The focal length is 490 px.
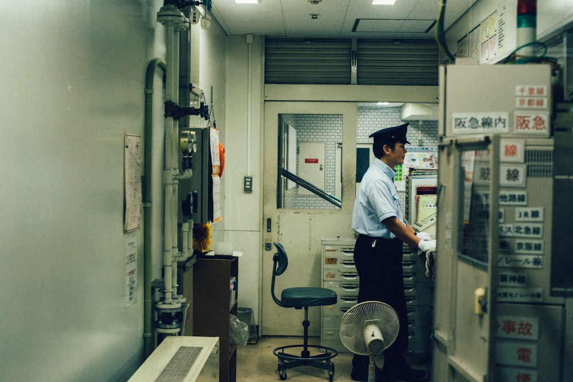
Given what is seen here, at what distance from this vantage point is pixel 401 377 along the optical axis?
3508 mm

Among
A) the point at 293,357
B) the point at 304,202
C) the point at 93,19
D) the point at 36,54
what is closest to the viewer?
the point at 36,54

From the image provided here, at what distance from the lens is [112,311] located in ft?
7.12

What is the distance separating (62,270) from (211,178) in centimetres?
132

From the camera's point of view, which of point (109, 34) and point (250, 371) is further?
point (250, 371)

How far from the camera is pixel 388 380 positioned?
348 centimetres

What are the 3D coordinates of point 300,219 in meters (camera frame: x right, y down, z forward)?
(0.13, 0.27, 4.67)

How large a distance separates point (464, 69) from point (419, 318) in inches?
113

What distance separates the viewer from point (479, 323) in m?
1.58

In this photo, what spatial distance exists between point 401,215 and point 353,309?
1181 millimetres

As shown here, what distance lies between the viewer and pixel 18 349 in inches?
57.7

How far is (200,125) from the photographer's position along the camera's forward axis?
3598mm

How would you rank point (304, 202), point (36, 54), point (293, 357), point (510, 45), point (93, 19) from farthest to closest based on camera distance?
point (304, 202), point (293, 357), point (510, 45), point (93, 19), point (36, 54)

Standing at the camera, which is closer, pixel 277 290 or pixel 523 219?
pixel 523 219

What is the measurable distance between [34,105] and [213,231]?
263cm

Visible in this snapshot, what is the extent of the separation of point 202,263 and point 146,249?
62 cm

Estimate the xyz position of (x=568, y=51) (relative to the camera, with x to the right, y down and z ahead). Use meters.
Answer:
(1.31, -0.65, 2.26)

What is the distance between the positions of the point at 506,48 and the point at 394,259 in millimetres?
1558

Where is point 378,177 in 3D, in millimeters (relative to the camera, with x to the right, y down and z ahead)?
(653, -98, 3455)

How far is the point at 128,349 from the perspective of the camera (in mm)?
2361

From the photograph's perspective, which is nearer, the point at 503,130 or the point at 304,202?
the point at 503,130

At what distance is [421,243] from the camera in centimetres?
334

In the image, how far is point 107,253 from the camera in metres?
2.10
